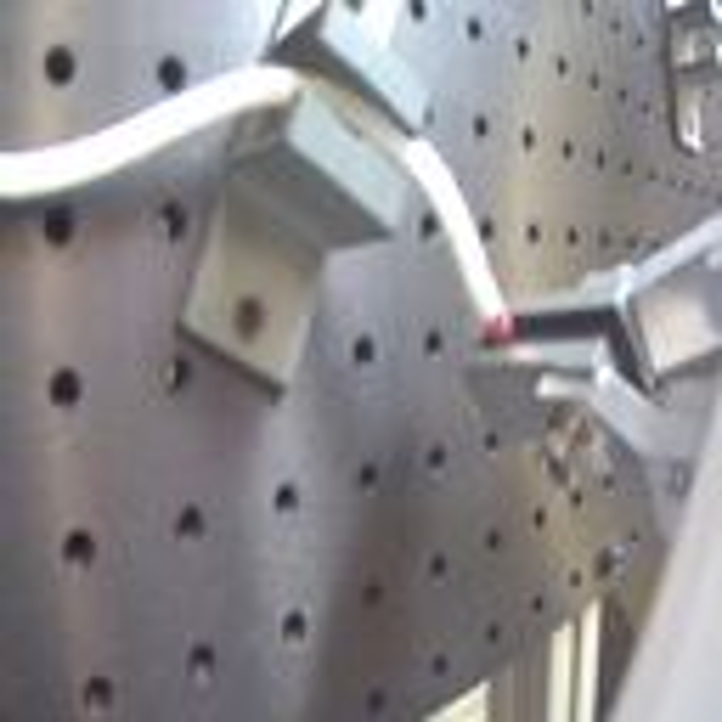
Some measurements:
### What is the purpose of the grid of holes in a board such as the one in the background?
Such holes are normally used for mounting fixtures and other components.

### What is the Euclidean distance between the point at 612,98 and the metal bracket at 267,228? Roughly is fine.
~177 mm.

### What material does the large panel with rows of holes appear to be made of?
The panel appears to be made of metal.

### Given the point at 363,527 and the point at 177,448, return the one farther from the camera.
The point at 363,527.

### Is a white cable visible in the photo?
Yes, it is.

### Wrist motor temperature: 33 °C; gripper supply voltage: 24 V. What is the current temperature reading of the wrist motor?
The wrist motor temperature is 33 °C.

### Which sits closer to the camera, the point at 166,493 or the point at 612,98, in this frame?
The point at 166,493.

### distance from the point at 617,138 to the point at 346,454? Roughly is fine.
~170 mm.

